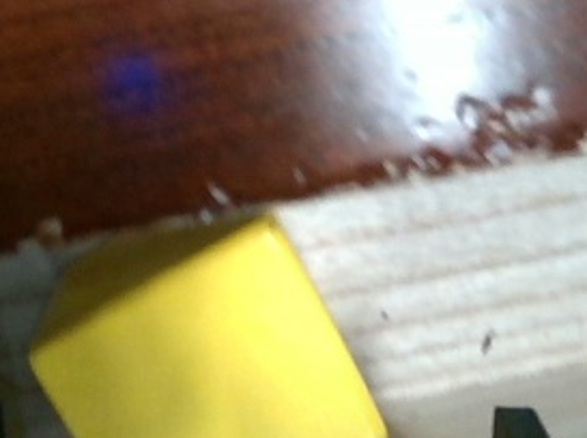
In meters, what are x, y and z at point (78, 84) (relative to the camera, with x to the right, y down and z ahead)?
(-0.025, -0.016, 0.097)

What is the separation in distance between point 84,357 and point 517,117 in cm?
7.6

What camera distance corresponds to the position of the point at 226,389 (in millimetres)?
138

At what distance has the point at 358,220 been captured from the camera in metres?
0.196

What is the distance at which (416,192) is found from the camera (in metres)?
0.196

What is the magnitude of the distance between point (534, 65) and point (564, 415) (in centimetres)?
11.6

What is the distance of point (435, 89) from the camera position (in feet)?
0.337

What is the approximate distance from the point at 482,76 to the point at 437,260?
0.102 meters

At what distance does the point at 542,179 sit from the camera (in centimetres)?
19.9

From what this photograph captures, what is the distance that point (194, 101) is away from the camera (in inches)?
3.90

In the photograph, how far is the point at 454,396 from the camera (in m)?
0.208

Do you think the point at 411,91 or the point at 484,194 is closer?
the point at 411,91

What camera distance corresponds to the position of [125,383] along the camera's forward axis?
0.446ft

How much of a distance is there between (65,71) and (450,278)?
12.8 cm

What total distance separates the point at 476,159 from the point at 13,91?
0.057 metres

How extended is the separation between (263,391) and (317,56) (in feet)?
0.202

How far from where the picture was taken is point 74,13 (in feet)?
0.313

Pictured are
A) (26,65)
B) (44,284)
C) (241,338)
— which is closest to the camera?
(26,65)

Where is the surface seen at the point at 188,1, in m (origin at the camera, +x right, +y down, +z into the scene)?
(-0.012, -0.026, 0.097)

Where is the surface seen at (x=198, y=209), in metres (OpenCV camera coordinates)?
(-0.011, -0.001, 0.102)

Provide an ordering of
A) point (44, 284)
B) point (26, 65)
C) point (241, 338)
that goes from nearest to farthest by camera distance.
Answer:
point (26, 65)
point (241, 338)
point (44, 284)

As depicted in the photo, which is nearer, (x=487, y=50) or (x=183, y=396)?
(x=487, y=50)

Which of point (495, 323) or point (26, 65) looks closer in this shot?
point (26, 65)
